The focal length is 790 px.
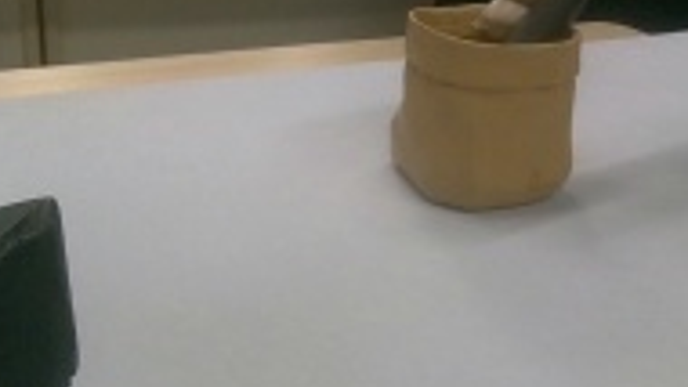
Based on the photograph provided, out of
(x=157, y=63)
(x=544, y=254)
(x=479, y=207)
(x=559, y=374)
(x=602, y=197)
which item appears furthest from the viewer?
(x=157, y=63)

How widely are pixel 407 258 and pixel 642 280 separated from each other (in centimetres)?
9.5

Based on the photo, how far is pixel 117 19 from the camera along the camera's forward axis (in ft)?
5.03

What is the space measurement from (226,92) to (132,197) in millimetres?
127

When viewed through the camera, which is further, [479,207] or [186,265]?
[479,207]

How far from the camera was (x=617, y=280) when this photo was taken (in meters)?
0.31

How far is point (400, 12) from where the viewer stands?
1.85 metres

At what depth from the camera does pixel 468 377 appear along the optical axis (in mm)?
251

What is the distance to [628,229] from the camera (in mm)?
349

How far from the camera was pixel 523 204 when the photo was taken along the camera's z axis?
357 mm

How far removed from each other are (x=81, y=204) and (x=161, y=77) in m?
0.20

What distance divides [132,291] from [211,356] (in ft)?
0.15

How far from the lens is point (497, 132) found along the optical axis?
1.083 ft

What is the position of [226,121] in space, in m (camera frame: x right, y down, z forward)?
(-0.060, -0.037, 0.407)

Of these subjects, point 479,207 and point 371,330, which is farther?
point 479,207

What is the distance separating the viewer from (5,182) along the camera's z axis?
0.33 m

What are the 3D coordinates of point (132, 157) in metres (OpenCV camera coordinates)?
(-0.097, -0.017, 0.363)

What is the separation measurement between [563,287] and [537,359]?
0.05 meters

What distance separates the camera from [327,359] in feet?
0.83

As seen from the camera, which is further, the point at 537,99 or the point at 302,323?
the point at 537,99

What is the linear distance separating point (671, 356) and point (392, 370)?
10.0cm

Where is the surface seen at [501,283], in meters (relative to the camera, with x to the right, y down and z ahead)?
(0.060, 0.035, 0.300)

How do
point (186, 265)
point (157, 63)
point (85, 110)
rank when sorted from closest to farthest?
1. point (186, 265)
2. point (85, 110)
3. point (157, 63)
